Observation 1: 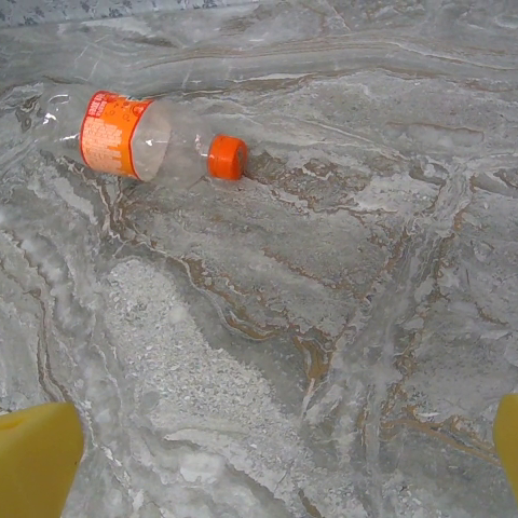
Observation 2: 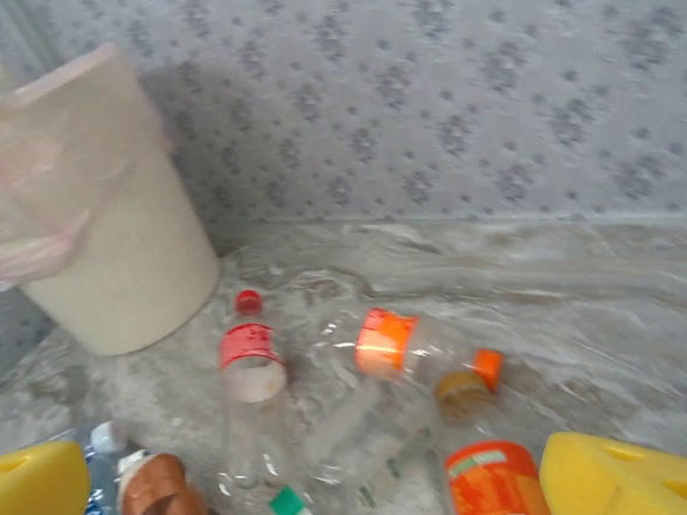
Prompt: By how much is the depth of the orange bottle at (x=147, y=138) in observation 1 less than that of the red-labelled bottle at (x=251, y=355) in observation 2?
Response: 0.129 metres.

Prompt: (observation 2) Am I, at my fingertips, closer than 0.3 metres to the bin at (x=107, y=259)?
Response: No.

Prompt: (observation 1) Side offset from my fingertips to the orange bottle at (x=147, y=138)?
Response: 0.093 metres to the left.

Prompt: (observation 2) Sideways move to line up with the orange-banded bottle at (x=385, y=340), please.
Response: 0.063 metres to the right.

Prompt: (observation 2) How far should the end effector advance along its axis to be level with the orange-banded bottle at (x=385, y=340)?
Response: Approximately 0.258 metres.

